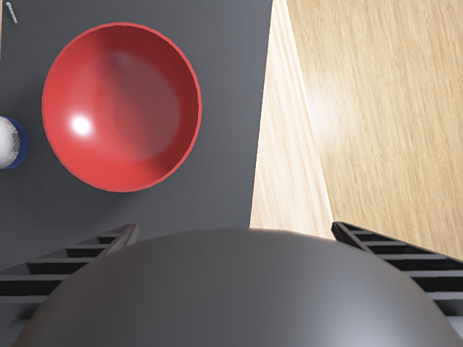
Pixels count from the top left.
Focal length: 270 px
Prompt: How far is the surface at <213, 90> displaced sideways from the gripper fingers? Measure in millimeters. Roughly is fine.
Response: Left: 24 mm

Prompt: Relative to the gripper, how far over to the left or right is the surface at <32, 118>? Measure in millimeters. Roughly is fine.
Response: Left: 262 mm

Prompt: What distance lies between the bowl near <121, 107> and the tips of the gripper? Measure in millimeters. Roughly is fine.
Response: 287 mm

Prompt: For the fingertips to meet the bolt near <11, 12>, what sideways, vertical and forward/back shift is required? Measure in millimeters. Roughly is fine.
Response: Left: 281 mm / up: 96 mm / forward: 312 mm

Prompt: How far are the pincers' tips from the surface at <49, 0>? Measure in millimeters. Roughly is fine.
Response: 408 mm

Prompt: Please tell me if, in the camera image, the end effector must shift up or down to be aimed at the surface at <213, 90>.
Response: Up

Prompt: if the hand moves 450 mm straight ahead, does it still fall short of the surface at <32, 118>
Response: No

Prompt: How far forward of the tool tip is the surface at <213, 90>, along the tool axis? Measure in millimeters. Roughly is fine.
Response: 252 mm

